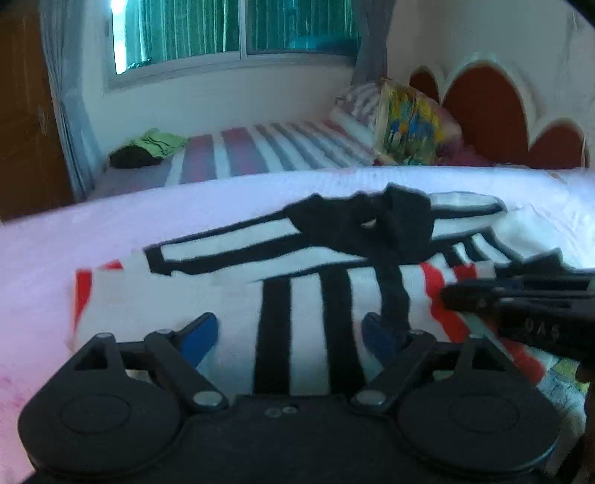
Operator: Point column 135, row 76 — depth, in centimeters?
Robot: approximately 111 cm
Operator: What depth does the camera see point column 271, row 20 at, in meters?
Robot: approximately 1.21 m
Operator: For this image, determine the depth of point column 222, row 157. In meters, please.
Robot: approximately 1.10 m
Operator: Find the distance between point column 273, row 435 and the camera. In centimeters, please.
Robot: approximately 5 cm
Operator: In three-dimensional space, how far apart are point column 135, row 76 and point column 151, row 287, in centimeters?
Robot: approximately 157 cm
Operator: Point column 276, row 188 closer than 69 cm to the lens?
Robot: yes
